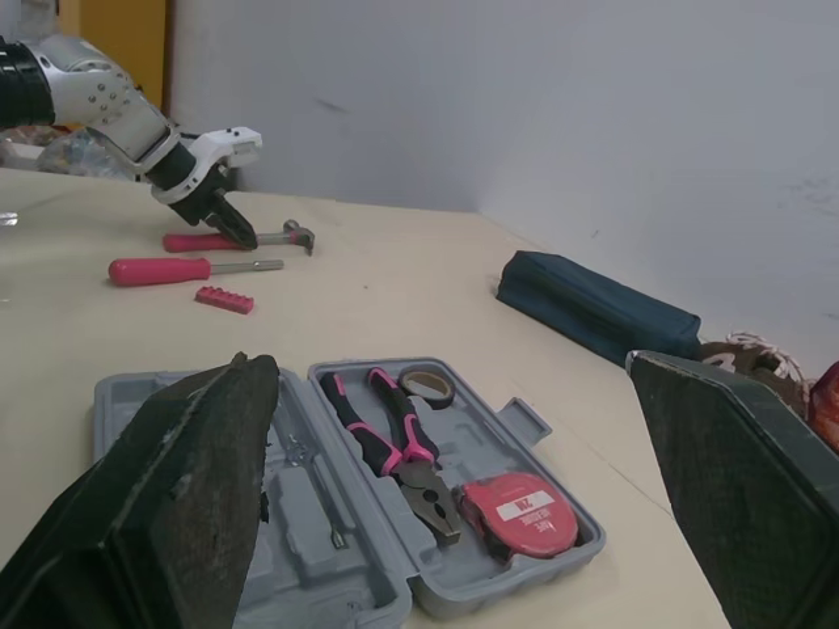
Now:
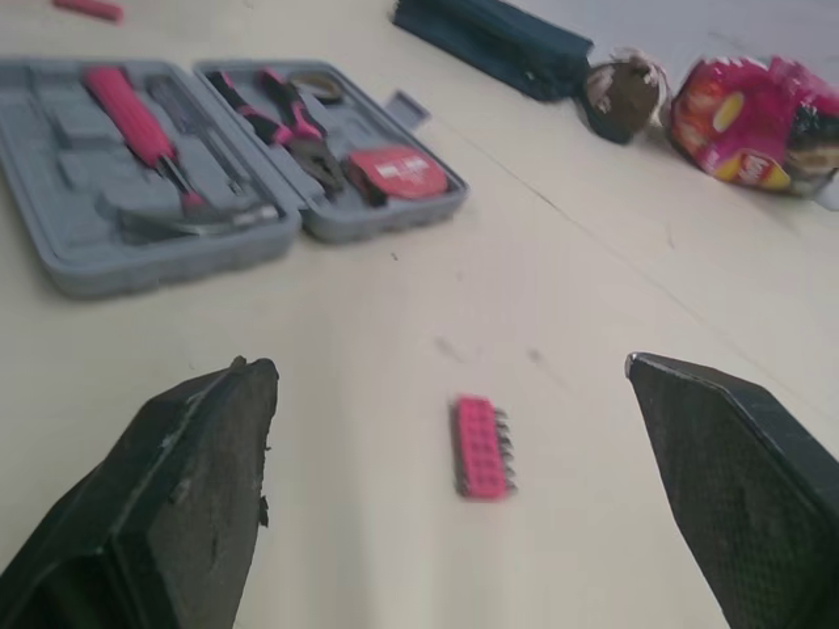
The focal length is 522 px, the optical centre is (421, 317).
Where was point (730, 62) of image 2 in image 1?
out of view
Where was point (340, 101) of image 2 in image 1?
[451, 402]
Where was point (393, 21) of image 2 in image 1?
[497, 296]
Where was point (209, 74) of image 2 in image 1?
[321, 375]
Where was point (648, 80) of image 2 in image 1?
[779, 373]
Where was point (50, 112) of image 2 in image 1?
hidden
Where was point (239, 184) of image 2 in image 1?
[341, 534]
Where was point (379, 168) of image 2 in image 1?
[498, 507]
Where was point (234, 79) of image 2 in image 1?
[345, 380]
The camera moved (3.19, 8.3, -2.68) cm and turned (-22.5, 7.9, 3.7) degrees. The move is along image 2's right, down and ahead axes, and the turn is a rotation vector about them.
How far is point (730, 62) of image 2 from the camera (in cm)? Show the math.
In image 1: out of view, so can't triangulate
Estimated depth: about 54.4 cm
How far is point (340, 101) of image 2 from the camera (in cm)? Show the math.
In image 1: (451, 402)
Lens distortion: small
With the camera's turn undone = (451, 402) rotated by (22.5, -7.9, -3.7) degrees = (377, 194)
Disparity in y = 194 - 101 = 93 px
Pixels from centre = 194 - 317 = -123 px
Depth = (focal length * move down - pixels from centre * move ahead) / disparity = (522 * 8.3 - (-123) * (-2.68)) / 93 = (4332.6 - 329.64) / 93 = 4002.96 / 93 = 43.0 cm
